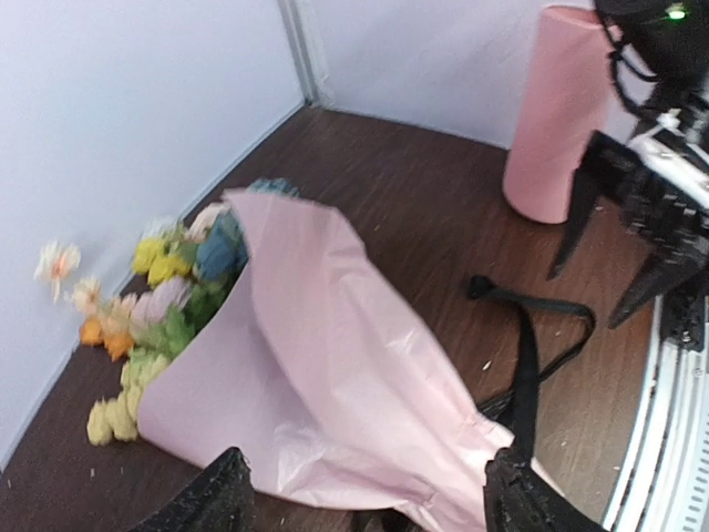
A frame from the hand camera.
I need the 3D location of the vase in the camera's coordinate frame (x right, y down, z forward). What is it in cm?

(20.5, -17.8, 33.9)

